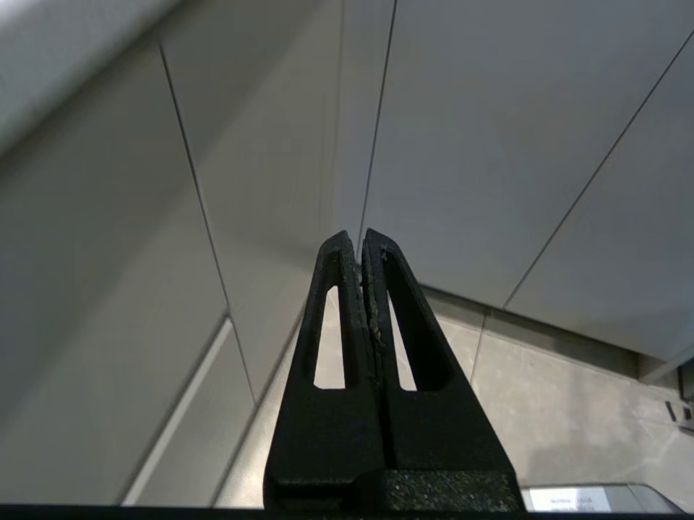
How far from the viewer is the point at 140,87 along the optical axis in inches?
10.90

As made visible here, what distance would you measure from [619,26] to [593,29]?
2.4cm

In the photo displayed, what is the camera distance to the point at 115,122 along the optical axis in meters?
0.266

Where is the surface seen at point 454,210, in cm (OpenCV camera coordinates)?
(17.6, -8.2, 80.0)

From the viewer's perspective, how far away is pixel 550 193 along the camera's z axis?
71.8 centimetres

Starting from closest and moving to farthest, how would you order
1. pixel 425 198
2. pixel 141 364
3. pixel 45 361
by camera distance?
pixel 45 361
pixel 141 364
pixel 425 198

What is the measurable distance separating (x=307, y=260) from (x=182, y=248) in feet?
1.314

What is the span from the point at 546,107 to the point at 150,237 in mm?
516

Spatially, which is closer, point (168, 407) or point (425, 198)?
point (168, 407)

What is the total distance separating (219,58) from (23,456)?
30.4cm

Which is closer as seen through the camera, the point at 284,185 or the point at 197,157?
the point at 197,157

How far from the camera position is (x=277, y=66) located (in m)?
0.442

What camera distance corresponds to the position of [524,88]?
0.608m

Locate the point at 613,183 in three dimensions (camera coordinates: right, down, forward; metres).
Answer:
(0.363, -0.105, 0.673)

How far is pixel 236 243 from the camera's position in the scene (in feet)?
1.630

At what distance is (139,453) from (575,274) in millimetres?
723

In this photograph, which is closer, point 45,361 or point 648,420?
point 45,361

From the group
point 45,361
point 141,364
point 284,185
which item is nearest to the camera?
point 45,361

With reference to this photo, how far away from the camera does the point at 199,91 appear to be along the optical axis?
338 millimetres

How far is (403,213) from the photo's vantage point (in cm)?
84.2

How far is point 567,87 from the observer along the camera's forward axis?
59.0cm

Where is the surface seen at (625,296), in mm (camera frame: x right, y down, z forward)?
(469, 62, 829)

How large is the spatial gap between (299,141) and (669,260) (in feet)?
1.928
